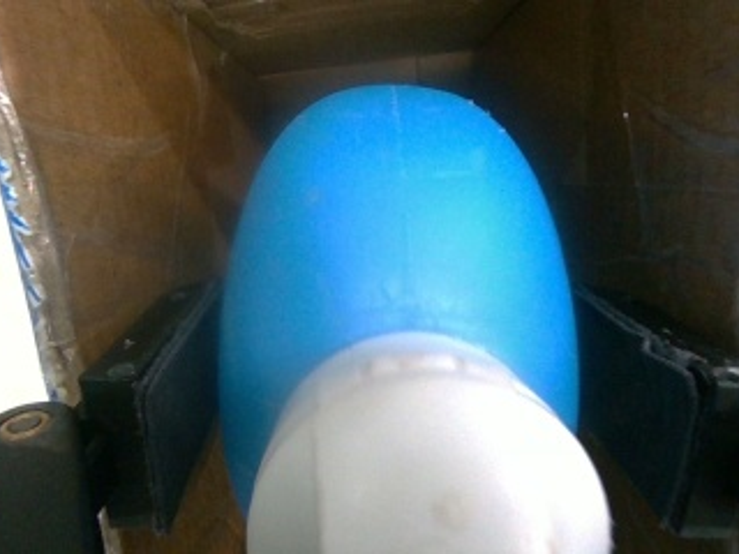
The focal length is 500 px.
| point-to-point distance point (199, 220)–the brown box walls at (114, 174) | 3.8 cm |
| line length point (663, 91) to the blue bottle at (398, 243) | 5.5 cm |
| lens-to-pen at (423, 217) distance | not visible |
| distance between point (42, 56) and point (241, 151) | 9.7 cm |
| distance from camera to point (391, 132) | 7.3 cm |
